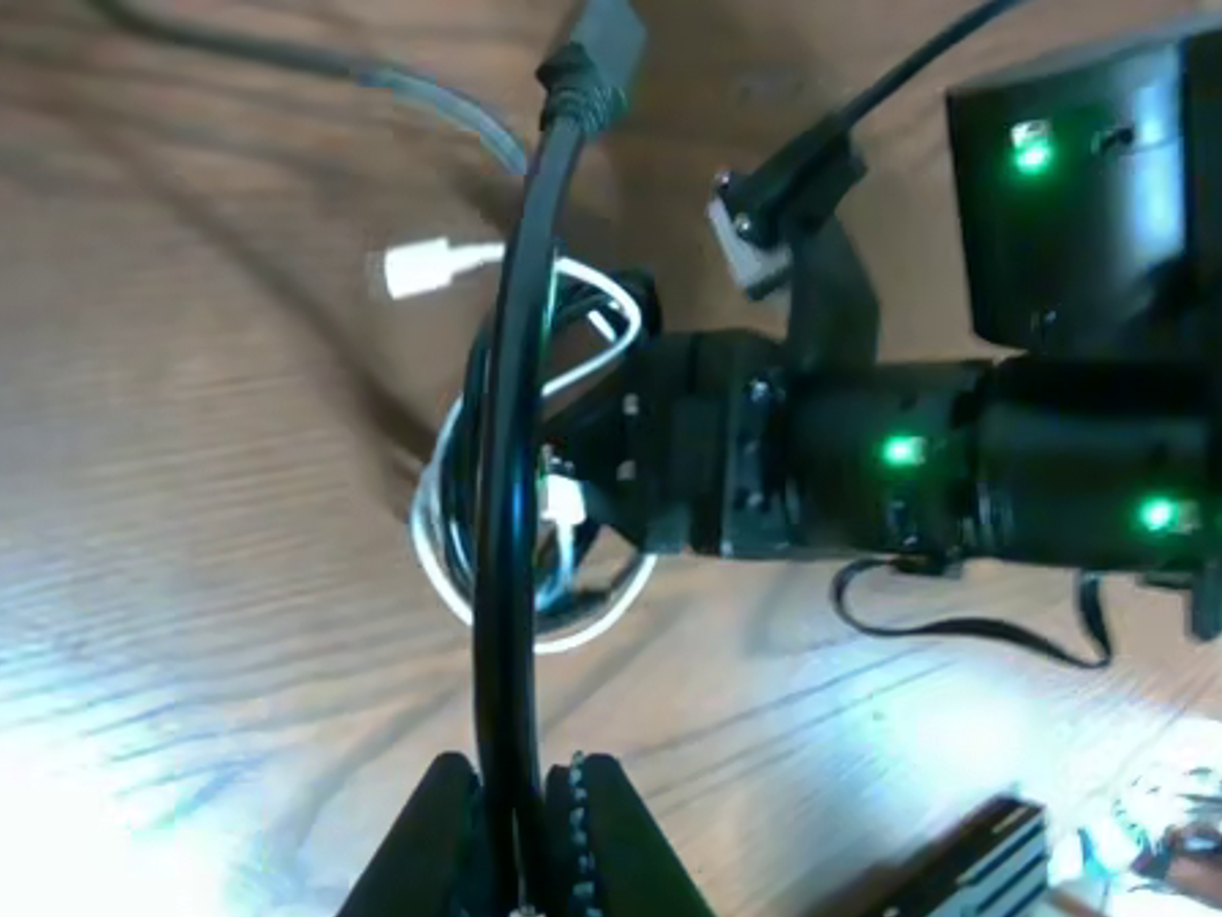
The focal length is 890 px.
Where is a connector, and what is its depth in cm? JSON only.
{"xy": [587, 72], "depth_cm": 12.8}
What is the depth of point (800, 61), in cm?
42.5
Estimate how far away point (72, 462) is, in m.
0.256
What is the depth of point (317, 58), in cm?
29.1
